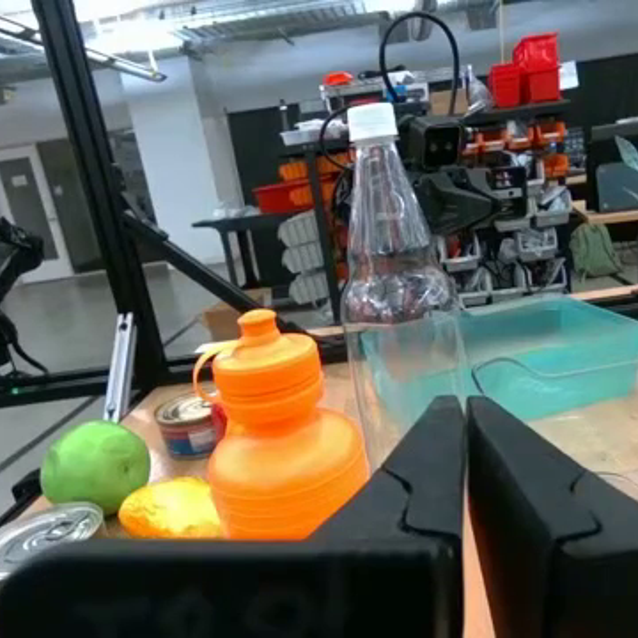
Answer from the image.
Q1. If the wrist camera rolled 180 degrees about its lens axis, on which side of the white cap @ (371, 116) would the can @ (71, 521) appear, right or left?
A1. Right

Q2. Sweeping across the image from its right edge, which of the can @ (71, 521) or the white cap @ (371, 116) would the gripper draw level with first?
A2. The white cap

